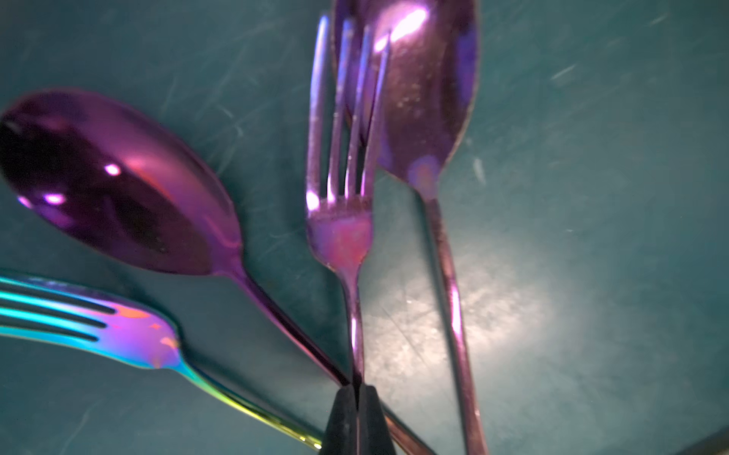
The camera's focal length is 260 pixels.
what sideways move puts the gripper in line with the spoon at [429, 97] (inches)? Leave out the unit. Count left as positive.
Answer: -0.8
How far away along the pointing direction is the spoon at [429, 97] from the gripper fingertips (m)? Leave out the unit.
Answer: 0.024
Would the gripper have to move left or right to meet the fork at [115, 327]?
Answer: left
